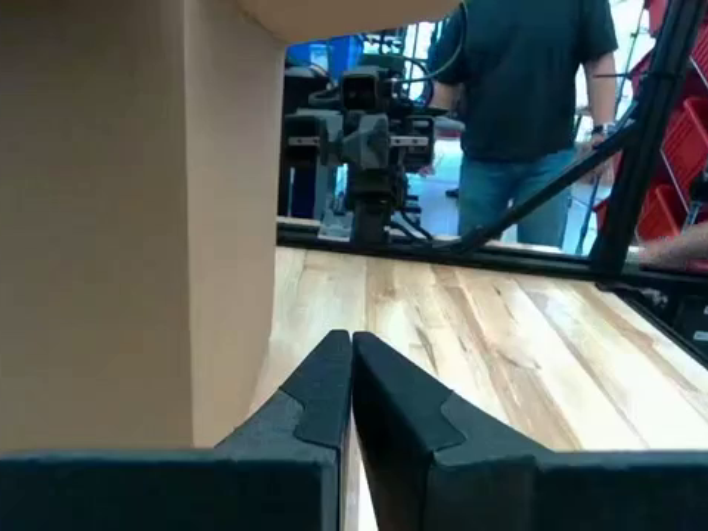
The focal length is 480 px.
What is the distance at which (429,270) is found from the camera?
2.332 feet

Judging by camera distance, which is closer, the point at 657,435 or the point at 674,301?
the point at 657,435

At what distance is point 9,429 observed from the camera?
18.3cm

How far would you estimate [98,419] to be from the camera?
186 mm

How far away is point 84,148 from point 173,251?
0.04 meters

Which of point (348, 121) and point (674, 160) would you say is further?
point (674, 160)

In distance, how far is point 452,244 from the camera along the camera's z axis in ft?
2.50

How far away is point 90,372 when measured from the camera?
179 millimetres

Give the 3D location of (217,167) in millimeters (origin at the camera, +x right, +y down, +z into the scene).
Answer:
(-58, -41, 197)

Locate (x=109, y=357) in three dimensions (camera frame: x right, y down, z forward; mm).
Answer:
(-95, 36, 177)

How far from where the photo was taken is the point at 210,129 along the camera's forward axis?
182mm

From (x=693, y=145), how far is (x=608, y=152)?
1675 mm

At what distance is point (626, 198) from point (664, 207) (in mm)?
1705

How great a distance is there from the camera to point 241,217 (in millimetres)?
259

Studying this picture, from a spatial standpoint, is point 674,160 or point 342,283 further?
point 674,160

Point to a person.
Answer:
(522,89)

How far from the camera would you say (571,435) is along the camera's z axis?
0.38 m

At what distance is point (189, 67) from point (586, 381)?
447 mm
